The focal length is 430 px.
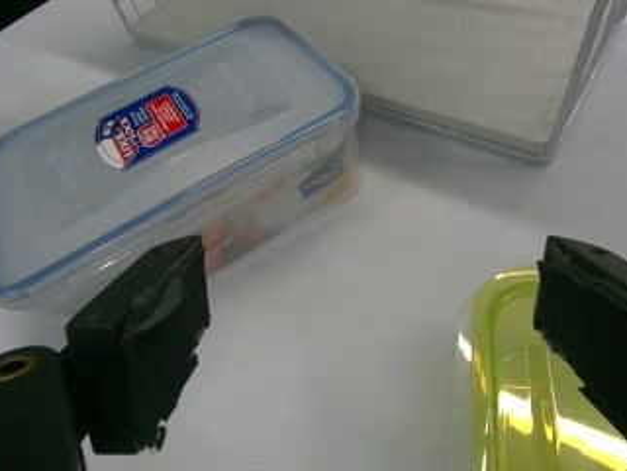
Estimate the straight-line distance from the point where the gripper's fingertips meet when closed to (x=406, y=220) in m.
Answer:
0.138

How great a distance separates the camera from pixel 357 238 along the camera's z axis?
0.244 metres

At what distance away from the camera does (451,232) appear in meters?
0.233

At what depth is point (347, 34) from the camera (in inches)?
13.48

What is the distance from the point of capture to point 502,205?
235 mm

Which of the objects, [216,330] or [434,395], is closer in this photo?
[434,395]

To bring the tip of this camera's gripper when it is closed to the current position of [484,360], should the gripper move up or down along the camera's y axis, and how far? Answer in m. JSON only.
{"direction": "down", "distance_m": 0.038}

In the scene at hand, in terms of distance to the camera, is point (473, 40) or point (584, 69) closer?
point (584, 69)

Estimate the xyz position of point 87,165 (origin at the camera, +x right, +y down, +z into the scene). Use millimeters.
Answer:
(-110, -34, 212)

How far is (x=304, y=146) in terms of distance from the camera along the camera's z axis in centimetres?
20.7

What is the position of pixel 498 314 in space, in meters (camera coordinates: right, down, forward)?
(0.070, 0.030, 0.156)

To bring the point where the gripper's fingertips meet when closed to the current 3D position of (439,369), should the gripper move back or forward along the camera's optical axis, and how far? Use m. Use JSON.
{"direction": "forward", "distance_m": 0.082}

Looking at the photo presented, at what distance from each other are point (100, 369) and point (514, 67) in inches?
11.98

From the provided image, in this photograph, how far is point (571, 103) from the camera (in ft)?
0.753

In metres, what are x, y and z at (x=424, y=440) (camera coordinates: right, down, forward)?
(0.047, 0.087, 0.179)

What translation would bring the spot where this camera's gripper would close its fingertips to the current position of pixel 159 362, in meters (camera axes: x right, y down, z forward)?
(-0.040, 0.015, -0.039)

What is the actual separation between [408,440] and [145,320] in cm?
14.8

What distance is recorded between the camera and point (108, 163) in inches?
8.35

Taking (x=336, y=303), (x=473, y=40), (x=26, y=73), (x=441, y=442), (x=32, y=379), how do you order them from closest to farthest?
(x=32, y=379), (x=441, y=442), (x=336, y=303), (x=473, y=40), (x=26, y=73)

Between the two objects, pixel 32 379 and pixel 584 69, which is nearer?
pixel 32 379

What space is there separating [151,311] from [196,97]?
182 mm

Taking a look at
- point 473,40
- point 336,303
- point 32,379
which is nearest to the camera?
point 32,379

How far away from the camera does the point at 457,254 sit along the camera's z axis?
0.737ft

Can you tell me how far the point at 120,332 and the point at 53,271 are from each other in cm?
14.7

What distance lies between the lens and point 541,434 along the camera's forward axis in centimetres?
16.8

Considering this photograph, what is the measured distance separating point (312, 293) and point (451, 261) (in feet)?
0.249

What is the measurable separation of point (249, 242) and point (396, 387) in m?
0.111
